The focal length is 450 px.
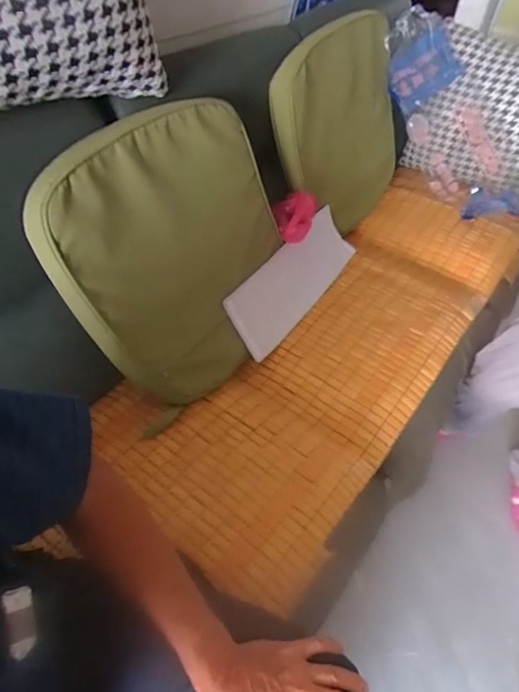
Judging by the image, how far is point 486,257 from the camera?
1.137 m

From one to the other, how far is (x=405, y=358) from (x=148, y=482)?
54.7 centimetres

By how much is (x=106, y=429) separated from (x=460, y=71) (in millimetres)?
1284

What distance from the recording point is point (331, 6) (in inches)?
45.46

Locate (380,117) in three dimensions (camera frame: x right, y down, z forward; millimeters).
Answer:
(305, -573, 1120)

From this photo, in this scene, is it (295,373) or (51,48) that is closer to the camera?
(51,48)

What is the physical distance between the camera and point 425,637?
89.7cm

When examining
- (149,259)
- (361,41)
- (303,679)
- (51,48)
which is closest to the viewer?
(303,679)

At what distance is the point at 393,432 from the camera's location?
0.823 metres

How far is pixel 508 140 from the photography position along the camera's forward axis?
1.200 metres

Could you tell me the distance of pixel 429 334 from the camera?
0.949 metres

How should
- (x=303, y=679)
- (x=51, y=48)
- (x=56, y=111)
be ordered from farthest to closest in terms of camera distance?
(x=56, y=111) → (x=51, y=48) → (x=303, y=679)

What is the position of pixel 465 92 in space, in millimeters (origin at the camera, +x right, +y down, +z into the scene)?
(562, -693, 1221)

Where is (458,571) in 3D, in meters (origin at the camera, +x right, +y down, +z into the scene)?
(0.425, 0.481, 0.952)

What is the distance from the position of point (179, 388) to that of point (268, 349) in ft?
0.689

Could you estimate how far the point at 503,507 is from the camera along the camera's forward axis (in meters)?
1.076

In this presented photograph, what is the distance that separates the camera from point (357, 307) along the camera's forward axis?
3.310 feet

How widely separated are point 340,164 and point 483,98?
47.0cm

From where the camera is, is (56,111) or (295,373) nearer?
(56,111)

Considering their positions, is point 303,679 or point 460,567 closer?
point 303,679

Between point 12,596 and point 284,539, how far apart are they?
399 mm

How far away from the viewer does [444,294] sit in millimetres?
1054

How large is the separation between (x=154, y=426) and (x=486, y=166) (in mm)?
1156
